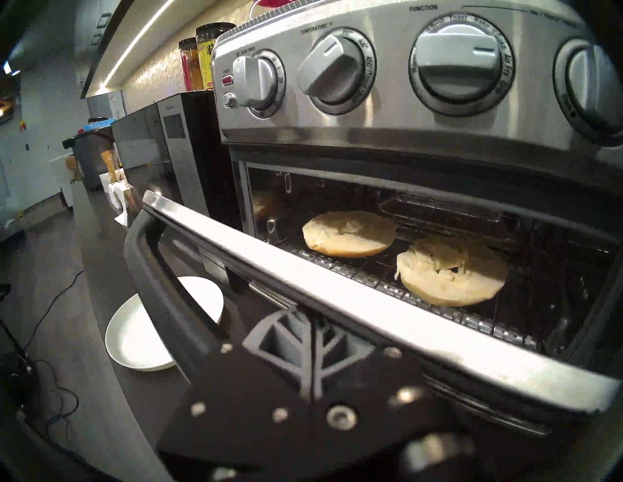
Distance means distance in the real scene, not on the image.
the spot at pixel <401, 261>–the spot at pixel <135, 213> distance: 851 millimeters
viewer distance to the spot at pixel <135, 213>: 736 millimeters
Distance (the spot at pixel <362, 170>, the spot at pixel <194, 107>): 218 millimeters
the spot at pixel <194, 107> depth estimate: 255 millimeters
